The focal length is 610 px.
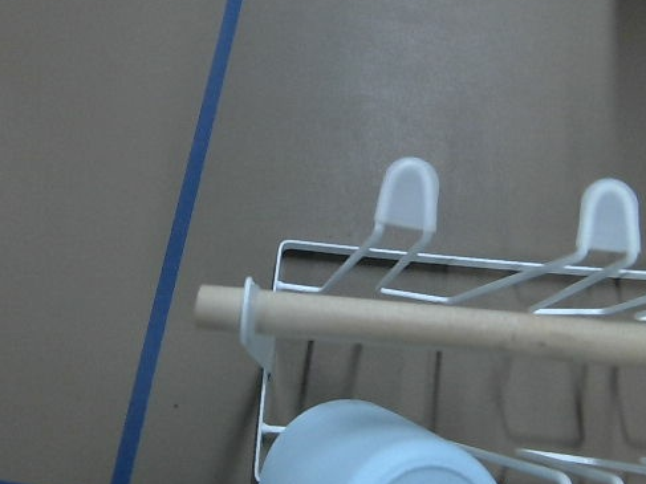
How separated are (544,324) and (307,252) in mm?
198

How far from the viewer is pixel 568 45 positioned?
406mm

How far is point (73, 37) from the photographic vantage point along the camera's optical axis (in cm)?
39.8

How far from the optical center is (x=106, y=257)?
35.9 cm

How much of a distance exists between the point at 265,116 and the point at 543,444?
0.252 meters

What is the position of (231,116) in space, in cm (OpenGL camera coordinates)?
(-5.8, 7.9, -38.6)

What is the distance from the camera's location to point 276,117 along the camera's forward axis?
0.386 m

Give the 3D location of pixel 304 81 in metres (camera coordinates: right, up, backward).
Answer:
(-0.012, 0.103, -0.394)

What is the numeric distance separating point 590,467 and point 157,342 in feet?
0.816

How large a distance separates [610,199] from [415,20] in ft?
0.800

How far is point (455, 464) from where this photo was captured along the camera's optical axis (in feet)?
0.605

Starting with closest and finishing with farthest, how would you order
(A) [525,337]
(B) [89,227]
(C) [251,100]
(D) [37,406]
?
(A) [525,337] → (D) [37,406] → (B) [89,227] → (C) [251,100]

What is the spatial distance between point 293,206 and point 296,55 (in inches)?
4.09

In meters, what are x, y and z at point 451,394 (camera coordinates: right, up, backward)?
(0.072, -0.085, -0.342)

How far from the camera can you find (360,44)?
15.84 inches

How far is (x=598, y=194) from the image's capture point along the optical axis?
207mm

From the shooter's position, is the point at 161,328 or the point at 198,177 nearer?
the point at 161,328

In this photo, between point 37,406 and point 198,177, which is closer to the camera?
point 37,406

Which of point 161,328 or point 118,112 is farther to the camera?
point 118,112

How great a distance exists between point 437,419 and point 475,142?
6.71 inches

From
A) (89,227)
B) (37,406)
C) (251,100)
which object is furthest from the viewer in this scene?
(251,100)

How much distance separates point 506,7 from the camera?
0.413m

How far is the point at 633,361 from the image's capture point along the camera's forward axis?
0.180 m
